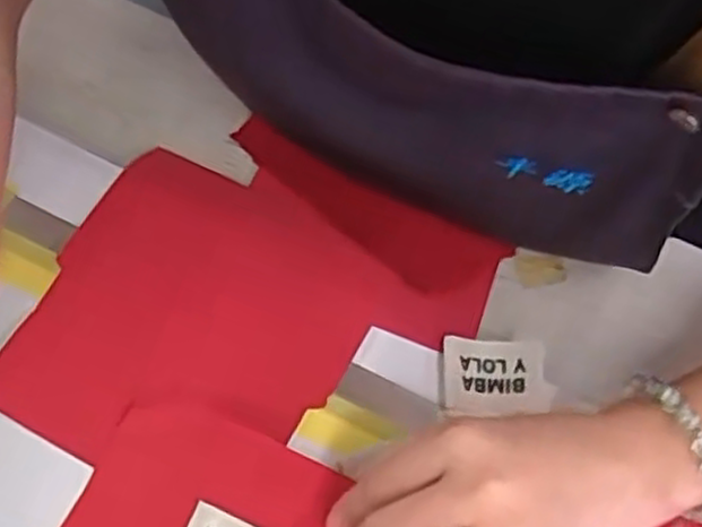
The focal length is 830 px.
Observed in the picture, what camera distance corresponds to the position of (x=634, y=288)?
43.5cm

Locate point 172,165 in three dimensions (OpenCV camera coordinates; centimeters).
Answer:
(-9.7, -5.3, 44.9)

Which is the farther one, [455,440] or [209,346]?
[209,346]

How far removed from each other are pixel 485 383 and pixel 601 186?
0.378 ft

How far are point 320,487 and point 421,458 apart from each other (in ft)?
0.240

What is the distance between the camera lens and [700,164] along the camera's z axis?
0.951ft

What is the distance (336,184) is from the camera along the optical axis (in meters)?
0.457

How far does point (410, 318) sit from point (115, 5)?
25.0 cm

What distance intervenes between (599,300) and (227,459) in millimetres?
209

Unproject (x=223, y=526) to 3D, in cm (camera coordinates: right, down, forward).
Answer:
(-5.6, 11.6, 36.1)

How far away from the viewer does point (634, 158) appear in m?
0.309

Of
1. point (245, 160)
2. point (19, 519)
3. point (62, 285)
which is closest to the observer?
point (19, 519)

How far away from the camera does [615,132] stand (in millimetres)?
305

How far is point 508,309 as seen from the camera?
1.434ft

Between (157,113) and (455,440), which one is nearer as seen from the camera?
(455,440)

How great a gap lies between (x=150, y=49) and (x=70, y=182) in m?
0.096

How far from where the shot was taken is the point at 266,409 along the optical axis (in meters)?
0.387

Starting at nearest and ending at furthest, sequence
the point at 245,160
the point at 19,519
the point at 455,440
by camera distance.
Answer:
1. the point at 455,440
2. the point at 19,519
3. the point at 245,160

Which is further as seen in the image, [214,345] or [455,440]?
[214,345]

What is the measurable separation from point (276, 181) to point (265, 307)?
0.260 feet

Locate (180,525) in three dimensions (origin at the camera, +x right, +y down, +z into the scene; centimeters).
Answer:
(-7.5, 11.6, 36.2)

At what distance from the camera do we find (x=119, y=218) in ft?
1.386

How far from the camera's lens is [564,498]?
30.6 cm
